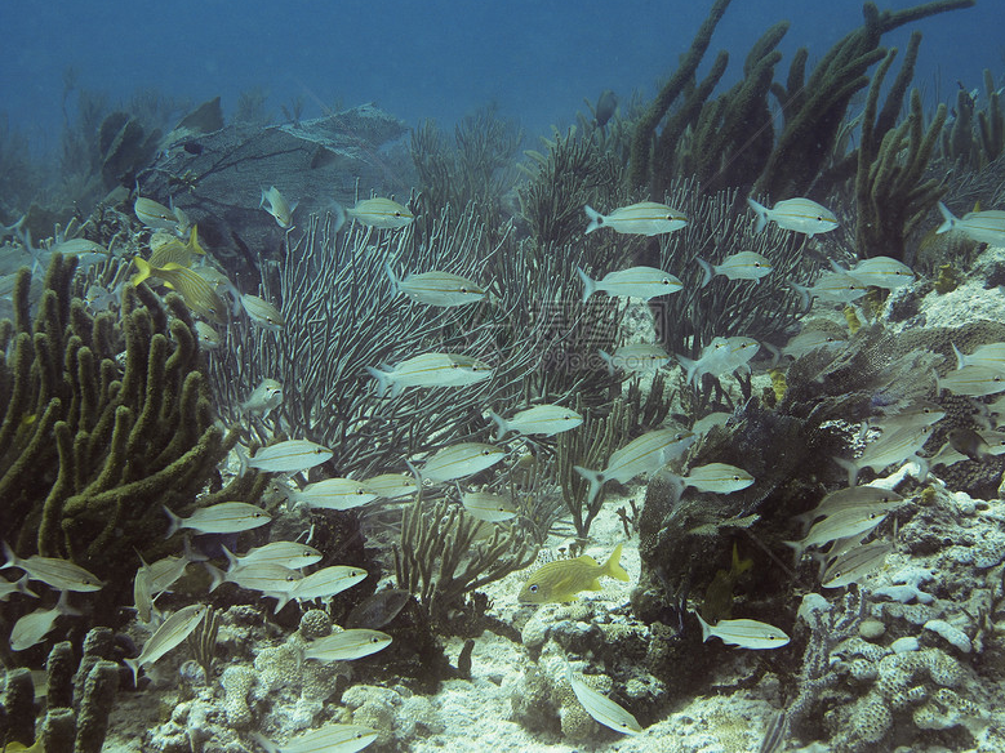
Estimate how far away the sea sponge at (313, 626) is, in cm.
265.8
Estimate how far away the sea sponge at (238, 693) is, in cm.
231.2
